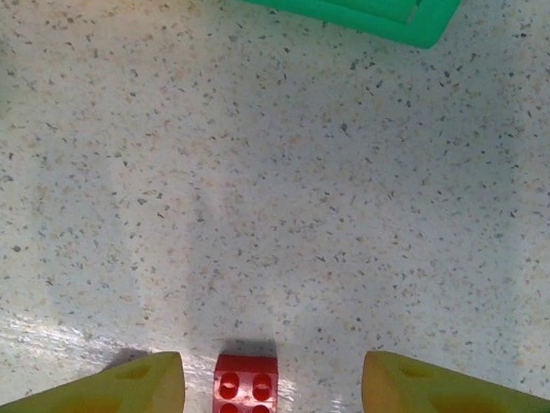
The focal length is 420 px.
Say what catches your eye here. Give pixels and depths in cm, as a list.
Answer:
- red lego (247, 412): 20.0 cm

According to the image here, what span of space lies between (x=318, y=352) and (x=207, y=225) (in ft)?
0.292

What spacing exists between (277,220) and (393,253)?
0.063 metres

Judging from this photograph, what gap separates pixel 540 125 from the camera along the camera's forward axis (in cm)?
21.7

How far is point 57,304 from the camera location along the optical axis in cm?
21.4

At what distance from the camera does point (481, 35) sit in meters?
0.215

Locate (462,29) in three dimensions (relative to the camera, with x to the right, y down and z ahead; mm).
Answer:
(95, -90, 214)

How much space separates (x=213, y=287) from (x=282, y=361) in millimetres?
54

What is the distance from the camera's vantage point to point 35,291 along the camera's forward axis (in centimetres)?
21.4

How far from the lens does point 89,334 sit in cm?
21.5

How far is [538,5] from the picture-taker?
0.215 meters

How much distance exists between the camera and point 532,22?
215 millimetres

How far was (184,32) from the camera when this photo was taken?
0.211m

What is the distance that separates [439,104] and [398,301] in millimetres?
104

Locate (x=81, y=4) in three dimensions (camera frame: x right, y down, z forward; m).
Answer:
(-0.098, -0.102, 0.210)
